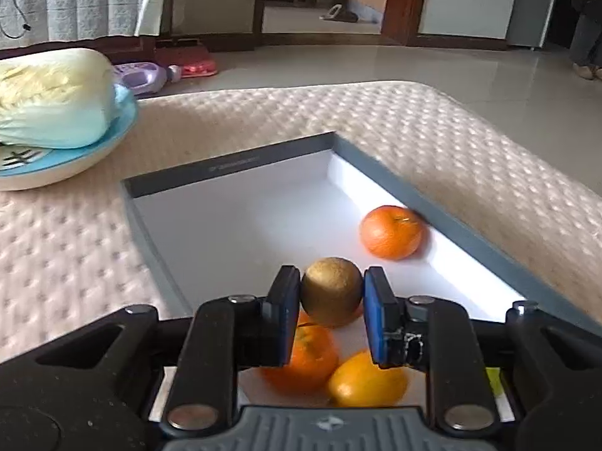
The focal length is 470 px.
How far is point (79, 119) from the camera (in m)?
0.340
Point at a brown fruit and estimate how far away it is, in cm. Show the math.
Pixel: (331, 283)
Edges: (327, 326), (335, 257)
Size in the image = √((335 - 327)² + (326 - 257)²) = 69 px
True size ≈ 2.2 cm
Depth = focal length × true size / size in the image = 470 × 2.2 / 69 = 15.0 cm
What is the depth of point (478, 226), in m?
0.362
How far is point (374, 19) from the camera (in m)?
3.130
